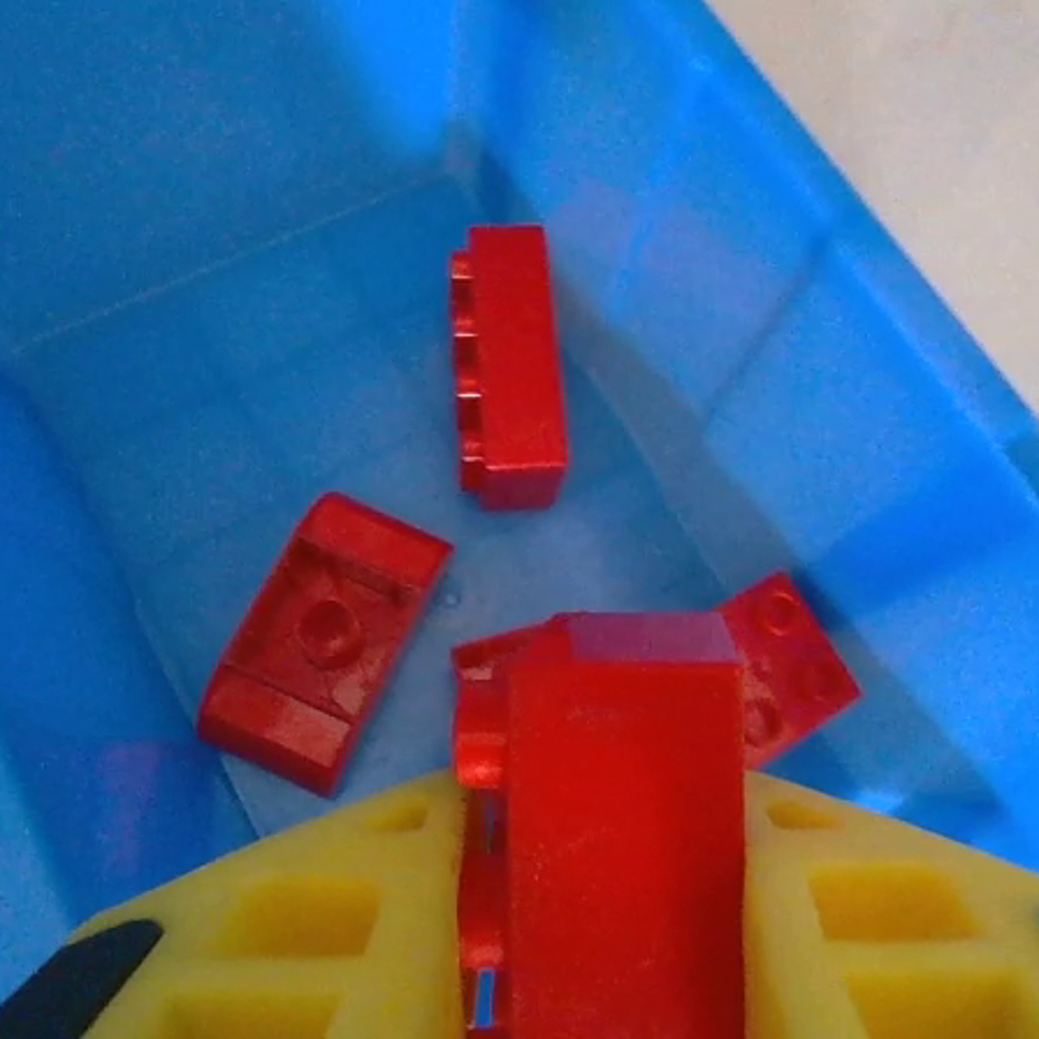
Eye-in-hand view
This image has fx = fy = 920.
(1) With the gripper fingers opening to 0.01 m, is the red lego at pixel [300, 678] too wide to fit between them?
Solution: yes
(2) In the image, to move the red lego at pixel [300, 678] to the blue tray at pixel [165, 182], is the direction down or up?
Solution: up
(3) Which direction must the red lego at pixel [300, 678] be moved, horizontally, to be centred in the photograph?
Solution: right
